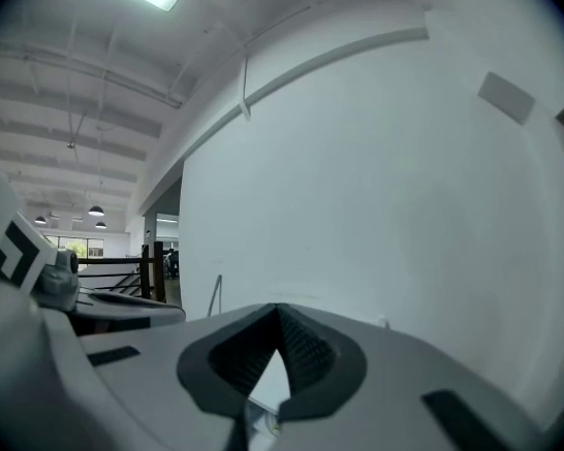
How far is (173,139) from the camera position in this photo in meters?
1.754

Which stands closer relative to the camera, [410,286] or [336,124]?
[410,286]

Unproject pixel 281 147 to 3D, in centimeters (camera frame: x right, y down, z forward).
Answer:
(-0.2, -40.6, 75.5)

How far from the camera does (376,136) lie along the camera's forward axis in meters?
0.503

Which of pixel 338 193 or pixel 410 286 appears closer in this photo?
pixel 410 286

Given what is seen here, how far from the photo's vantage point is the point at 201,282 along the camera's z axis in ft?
3.499

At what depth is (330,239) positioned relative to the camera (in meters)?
0.582

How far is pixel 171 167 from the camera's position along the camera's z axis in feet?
5.201

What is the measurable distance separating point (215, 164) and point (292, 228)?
0.850 metres

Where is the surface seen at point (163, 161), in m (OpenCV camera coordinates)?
(-1.743, -0.943, 1.870)

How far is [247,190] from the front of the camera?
2.835 ft

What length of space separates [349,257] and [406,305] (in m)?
0.258

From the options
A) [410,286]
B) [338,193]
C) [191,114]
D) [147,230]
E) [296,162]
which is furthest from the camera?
[147,230]

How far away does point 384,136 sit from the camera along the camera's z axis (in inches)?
19.08

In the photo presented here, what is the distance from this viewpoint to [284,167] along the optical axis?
2.406 feet

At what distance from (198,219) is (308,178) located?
3.080ft

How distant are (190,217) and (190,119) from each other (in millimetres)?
1246

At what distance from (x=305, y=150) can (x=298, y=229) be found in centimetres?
36.9

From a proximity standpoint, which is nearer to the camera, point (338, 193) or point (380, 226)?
point (380, 226)

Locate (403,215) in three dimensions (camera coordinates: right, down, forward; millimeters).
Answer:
(402, -33, 444)

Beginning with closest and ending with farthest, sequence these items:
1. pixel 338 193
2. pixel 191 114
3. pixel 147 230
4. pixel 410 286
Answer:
pixel 410 286, pixel 338 193, pixel 191 114, pixel 147 230

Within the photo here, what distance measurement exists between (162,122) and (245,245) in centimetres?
350.0

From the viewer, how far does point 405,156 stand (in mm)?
444
